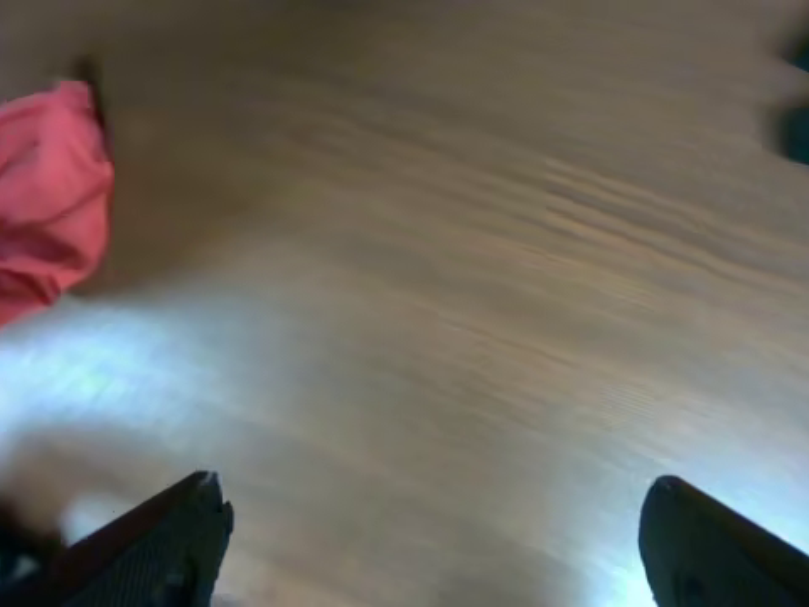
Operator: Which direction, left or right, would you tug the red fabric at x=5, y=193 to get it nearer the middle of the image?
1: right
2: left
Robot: 1
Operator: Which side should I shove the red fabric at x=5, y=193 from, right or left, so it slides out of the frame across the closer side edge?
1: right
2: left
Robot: 1
